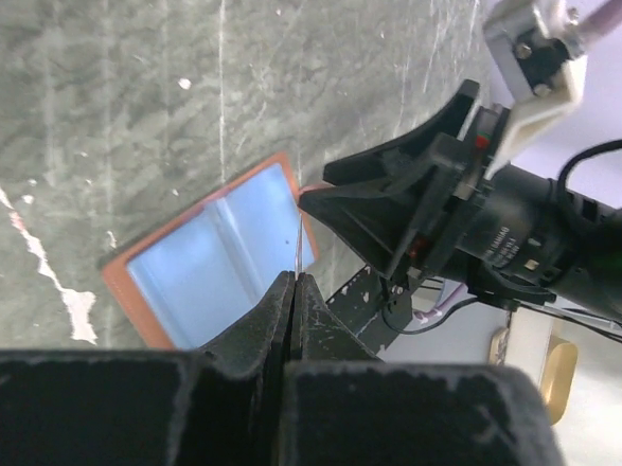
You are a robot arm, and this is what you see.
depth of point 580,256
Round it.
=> 21 centimetres
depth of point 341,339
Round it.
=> 9 centimetres
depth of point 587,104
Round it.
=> 58 centimetres
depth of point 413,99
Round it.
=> 45 centimetres
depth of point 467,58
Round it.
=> 53 centimetres
